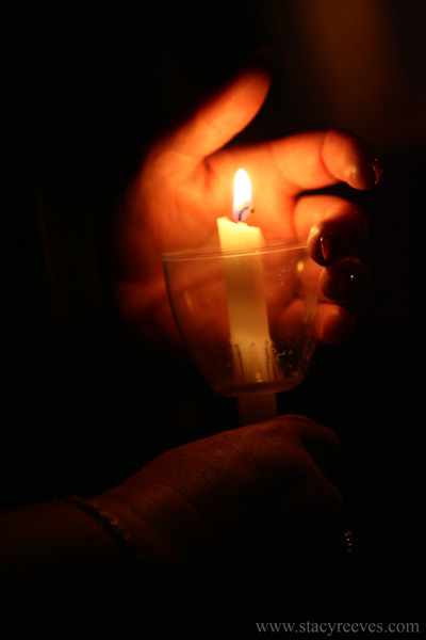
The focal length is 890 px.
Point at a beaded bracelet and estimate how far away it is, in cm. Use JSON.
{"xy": [107, 525], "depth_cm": 37.2}
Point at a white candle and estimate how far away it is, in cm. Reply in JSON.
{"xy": [247, 306], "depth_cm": 42.3}
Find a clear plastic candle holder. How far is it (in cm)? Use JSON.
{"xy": [246, 315], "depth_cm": 42.5}
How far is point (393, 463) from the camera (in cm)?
53.6
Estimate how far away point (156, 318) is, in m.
0.528
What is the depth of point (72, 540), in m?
0.368
